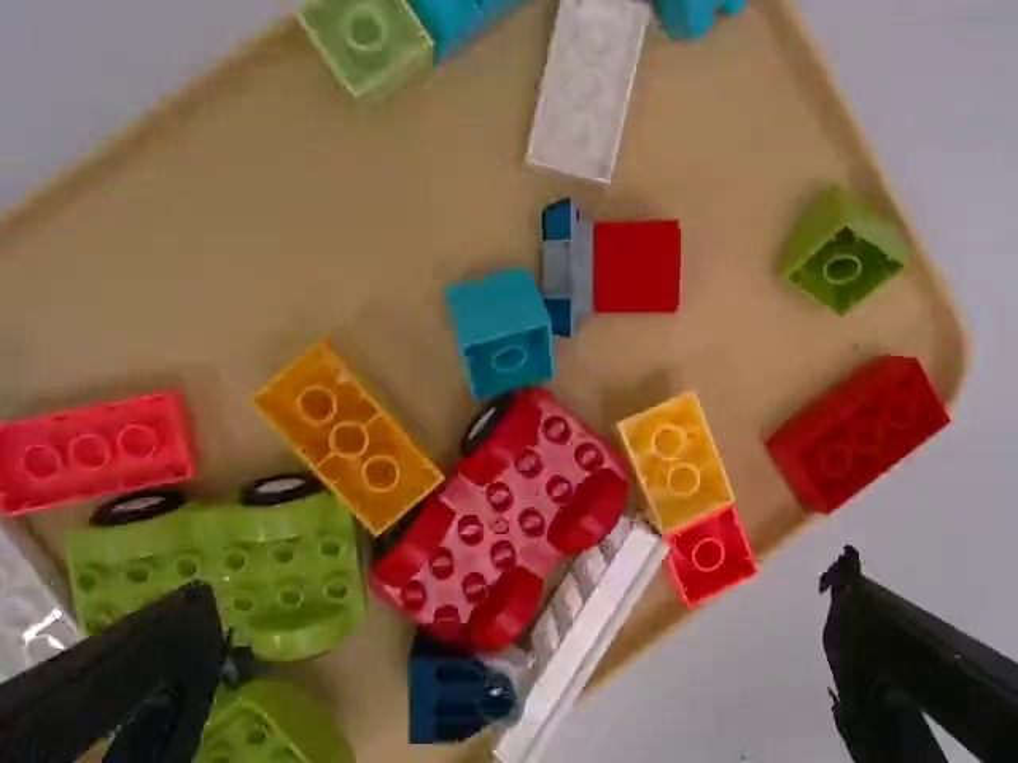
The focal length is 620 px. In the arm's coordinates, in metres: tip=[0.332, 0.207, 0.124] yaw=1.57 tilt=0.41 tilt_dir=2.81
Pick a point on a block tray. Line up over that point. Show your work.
Block tray: at (174, 256)
Going straight down, the gripper lands at: (475, 462)
Offset right in the image ≈ -0.106 m
Offset up in the image ≈ 0.074 m
Image right, in the arm's axes = (cos(yaw), sin(yaw)) = (cos(1.57), sin(1.57)) = (0.001, 1.000)
Image up, in the arm's axes = (-sin(yaw), cos(yaw)) = (-1.000, 0.001)
Move = offset right × image right + offset up × image up = -0.106 × (0.001, 1.000) + 0.074 × (-1.000, 0.001) = (-0.074, -0.106) m
Target = tip + move = (0.332, 0.207) + (-0.074, -0.106) = (0.258, 0.101) m
Distance to move = √((-0.074)² + (-0.106)²) = 0.129 m
Lined up before the move (within 0.02 m)? 0.129 ≥ 0.02, so no
